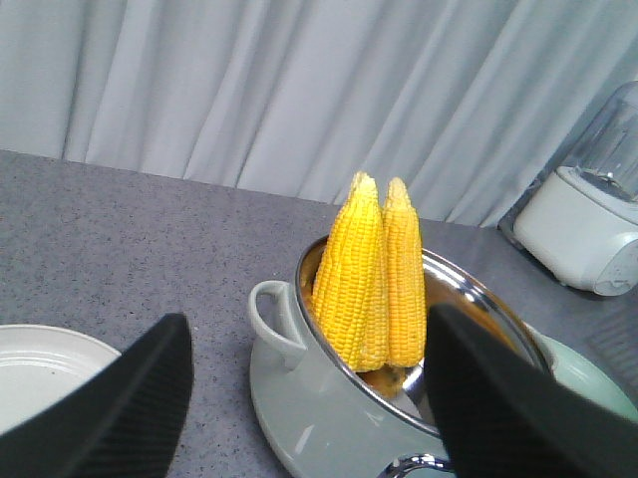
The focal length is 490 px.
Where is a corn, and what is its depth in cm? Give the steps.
Location: (406, 279)
Edges: (401, 180), (408, 365)
Apparent size = √((408 − 401)² + (365 − 180)²) = 185 px
Physical size ≈ 17.9 cm
Distance = focal length × physical size ÷ apparent size = 490 × 17.9 ÷ 185 = 47.4 cm
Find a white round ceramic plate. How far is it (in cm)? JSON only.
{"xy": [47, 360], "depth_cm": 38.7}
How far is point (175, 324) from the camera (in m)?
0.11
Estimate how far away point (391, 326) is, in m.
0.46
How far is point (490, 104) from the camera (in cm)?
83.6
